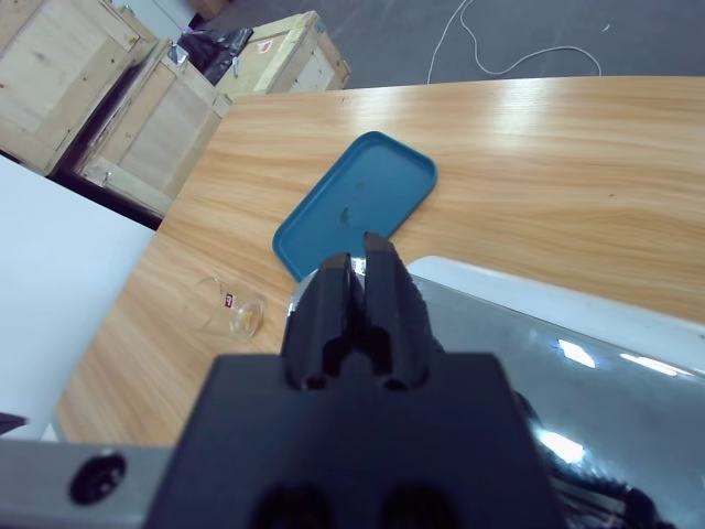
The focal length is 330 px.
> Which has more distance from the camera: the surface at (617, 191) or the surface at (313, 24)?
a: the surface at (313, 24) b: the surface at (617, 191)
a
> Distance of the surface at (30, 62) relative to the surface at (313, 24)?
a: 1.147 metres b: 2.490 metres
a
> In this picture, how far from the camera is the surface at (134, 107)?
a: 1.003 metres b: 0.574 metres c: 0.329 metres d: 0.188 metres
a
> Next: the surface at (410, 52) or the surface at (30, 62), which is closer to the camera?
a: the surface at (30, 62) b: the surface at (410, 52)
a
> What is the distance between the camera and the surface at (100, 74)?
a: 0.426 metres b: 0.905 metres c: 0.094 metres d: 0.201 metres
b
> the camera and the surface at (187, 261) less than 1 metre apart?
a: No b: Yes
b
